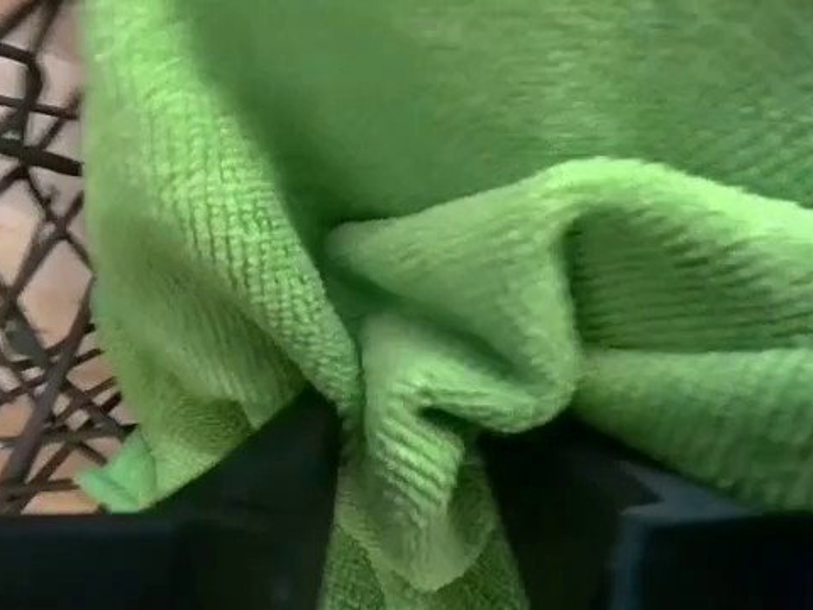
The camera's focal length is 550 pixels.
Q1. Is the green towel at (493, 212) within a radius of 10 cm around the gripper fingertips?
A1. yep

